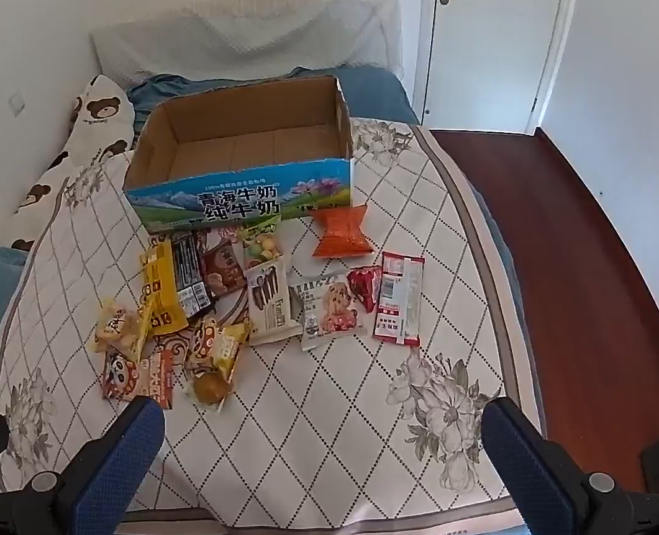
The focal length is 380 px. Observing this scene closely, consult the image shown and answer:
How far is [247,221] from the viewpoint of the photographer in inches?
23.67

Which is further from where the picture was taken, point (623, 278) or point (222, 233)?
point (623, 278)

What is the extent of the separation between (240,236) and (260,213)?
0.170 ft

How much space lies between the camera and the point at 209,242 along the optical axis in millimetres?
607

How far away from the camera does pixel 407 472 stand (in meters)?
0.42

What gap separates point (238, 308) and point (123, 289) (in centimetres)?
22.6

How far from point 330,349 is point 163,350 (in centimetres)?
25.1

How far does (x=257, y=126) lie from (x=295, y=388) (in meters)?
0.52

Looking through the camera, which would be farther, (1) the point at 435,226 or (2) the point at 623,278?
(2) the point at 623,278

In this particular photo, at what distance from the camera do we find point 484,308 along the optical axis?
0.54 metres

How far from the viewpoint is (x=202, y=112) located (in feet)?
2.25

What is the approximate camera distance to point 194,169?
70.4 cm

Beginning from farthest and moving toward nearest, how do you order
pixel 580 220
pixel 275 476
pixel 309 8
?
pixel 580 220
pixel 309 8
pixel 275 476

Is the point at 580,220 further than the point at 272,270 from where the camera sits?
Yes

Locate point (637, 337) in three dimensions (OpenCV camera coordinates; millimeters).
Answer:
(1306, 267, 1215)

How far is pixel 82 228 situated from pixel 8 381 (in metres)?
0.35

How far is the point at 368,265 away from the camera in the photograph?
1.880ft

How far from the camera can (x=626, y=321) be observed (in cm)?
125.9

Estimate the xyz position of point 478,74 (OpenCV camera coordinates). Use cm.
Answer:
(68.9, -90.2, 152.3)

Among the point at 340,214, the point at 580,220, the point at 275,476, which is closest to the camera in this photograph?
the point at 275,476

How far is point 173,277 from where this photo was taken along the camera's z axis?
1.815ft

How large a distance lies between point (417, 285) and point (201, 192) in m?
0.35

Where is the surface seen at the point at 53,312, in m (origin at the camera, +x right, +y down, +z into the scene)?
(-0.505, 0.074, 0.567)
